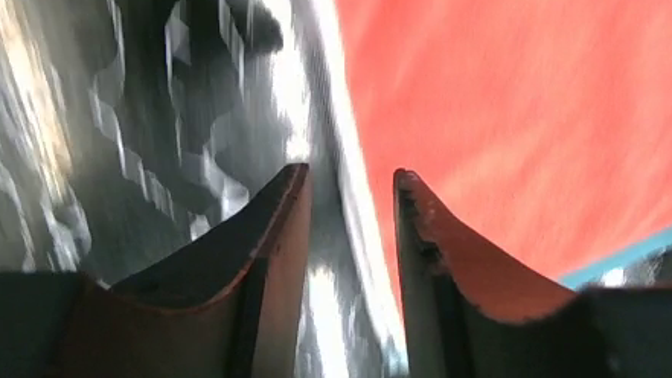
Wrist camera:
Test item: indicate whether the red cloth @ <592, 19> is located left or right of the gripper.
right
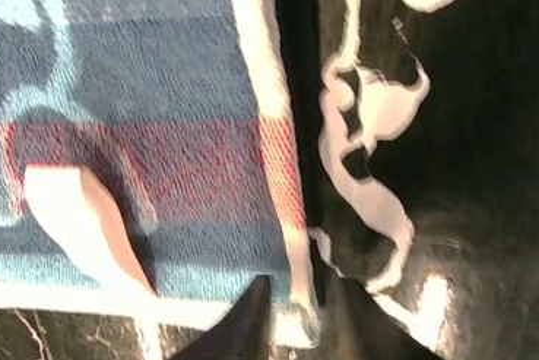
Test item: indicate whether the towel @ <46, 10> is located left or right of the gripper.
left
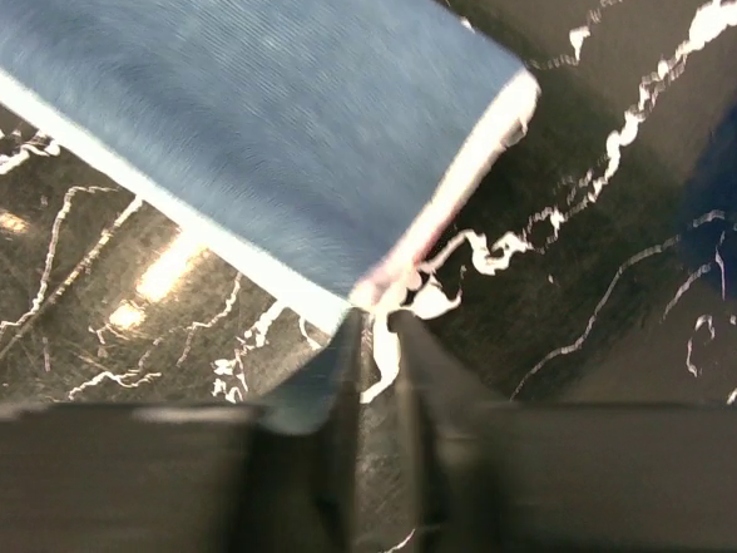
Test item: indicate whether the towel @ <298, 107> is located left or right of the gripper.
left
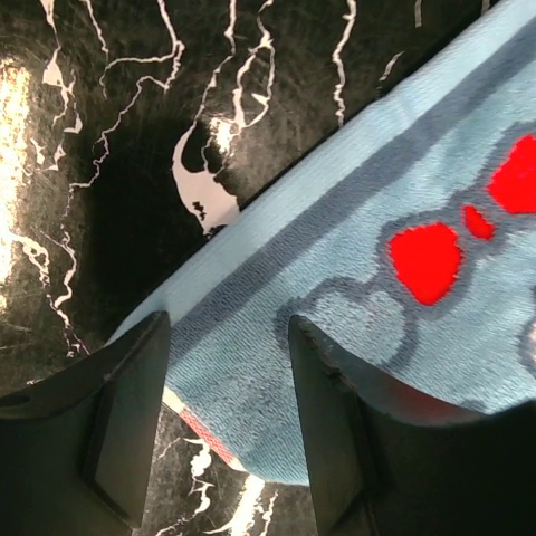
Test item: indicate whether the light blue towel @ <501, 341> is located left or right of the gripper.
right
